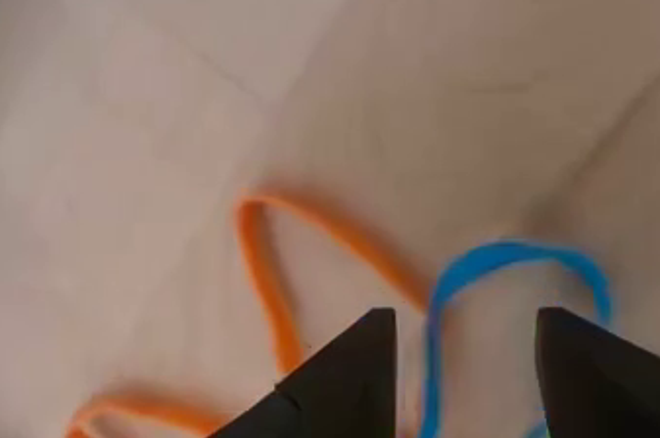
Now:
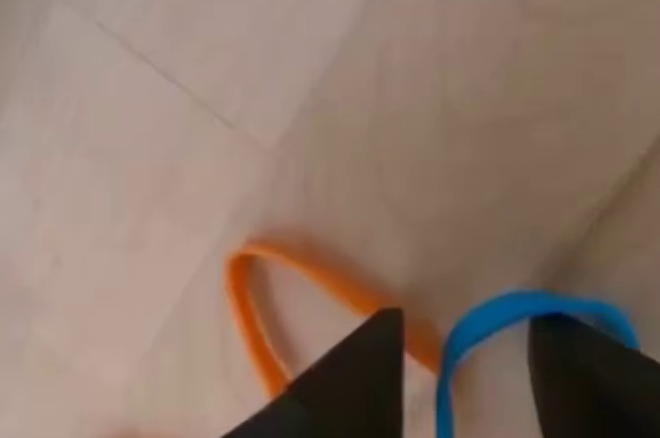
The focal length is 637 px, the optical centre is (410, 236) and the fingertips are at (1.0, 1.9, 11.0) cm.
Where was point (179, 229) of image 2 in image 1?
[189, 178]
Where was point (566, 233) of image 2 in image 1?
[546, 187]
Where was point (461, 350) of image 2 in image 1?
[449, 294]
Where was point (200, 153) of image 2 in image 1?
[210, 108]
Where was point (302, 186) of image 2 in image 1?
[303, 142]
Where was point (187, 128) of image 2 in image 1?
[196, 88]
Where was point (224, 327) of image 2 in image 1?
[230, 266]
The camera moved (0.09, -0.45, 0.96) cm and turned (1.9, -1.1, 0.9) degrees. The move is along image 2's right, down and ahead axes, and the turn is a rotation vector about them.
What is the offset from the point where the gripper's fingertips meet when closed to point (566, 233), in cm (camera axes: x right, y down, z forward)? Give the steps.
Match in image 1: (546, 187)
Lens distortion: small
Without the rotation = (546, 187) rotated by (-1.9, 1.1, -0.9) degrees = (558, 206)
Shift in y = 206 - 233 = -27 px
Pixels from centre = 206 - 236 = -30 px
Depth = (focal length * move down - pixels from centre * move ahead) / shift = (637 * (-0.45) - (-30) * 0.96) / (-27) = (-286.65 - (-28.8)) / (-27) = -257.85 / (-27) = 9.6 cm
Right of the camera = (x - centre x) * depth / focal length = (566 - 410) * 9.6 / 637 = 2.4 cm
Down from the camera = (y - centre y) * depth / focal length = (233 - 236) * 9.6 / 637 = 0.0 cm
Offset = (right, down, depth) - fingertips = (2.4, 0.0, 9.6) - (1.0, 1.9, 11.0) = (1.4, -1.9, -1.4) cm
Would the fingertips close on that exact spot? no
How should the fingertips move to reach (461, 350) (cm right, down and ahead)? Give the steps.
Match in image 1: (449, 294)
Lens distortion: small
Without the rotation = (449, 294) rotated by (-1.9, 1.1, -0.9) degrees = (463, 315)
Shift in y = 315 - 350 = -35 px
Pixels from centre = 315 - 236 = 79 px
Depth = (focal length * move down - pixels from centre * move ahead) / shift = (637 * (-0.45) - 79 * 0.96) / (-35) = (-286.65 - 75.84) / (-35) = -362.49 / (-35) = 10.4 cm
Right of the camera = (x - centre x) * depth / focal length = (461 - 410) * 10.4 / 637 = 0.8 cm
Down from the camera = (y - centre y) * depth / focal length = (350 - 236) * 10.4 / 637 = 1.9 cm
Offset = (right, down, depth) - fingertips = (0.8, 1.9, 10.4) - (1.0, 1.9, 11.0) = (-0.2, 0.0, -0.6) cm
Would the fingertips close on that exact spot? yes
